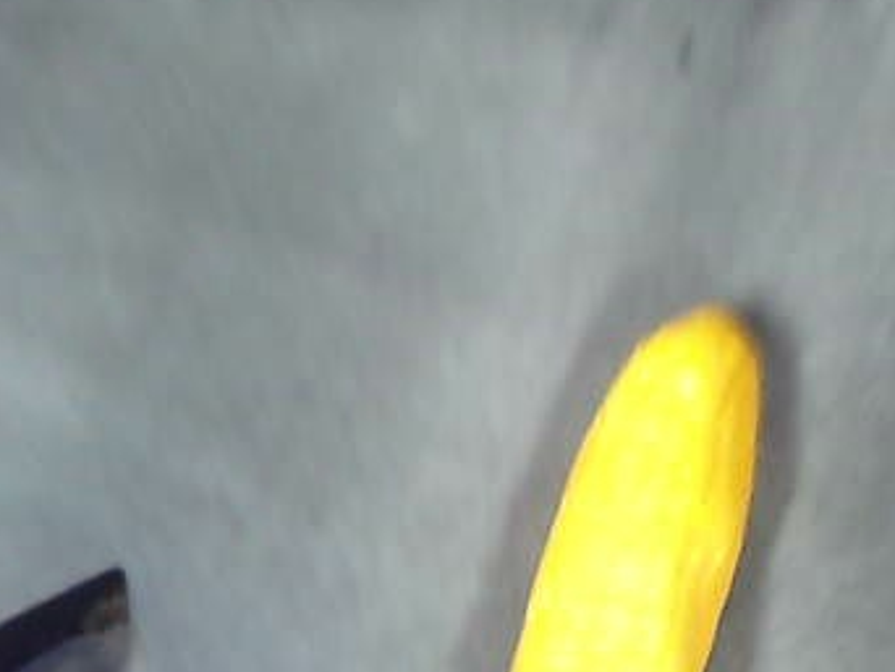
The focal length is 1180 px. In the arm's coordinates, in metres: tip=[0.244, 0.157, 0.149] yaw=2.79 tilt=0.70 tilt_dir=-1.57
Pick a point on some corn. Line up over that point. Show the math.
Corn: at (629, 618)
Spot straight below the gripper: (691, 652)
Gap right in the picture ≈ -0.011 m
Gap up in the picture ≈ 0.007 m
Picture right, in the arm's axes = (cos(yaw), sin(yaw)) = (cos(2.79), sin(2.79)) = (-0.939, 0.344)
Picture up, in the arm's axes = (-sin(yaw), cos(yaw)) = (-0.344, -0.939)
Move = gap right · picture right + gap up · picture up = -0.011 · (-0.939, 0.344) + 0.007 · (-0.344, -0.939) = (0.008, -0.010) m
New position = tip + move = (0.244, 0.157) + (0.008, -0.010) = (0.252, 0.147) m
Length of the move = √(0.008² + (-0.010)²) = 0.013 m
Lined up before moving (within 0.02 m)? 0.013 < 0.02, so yes
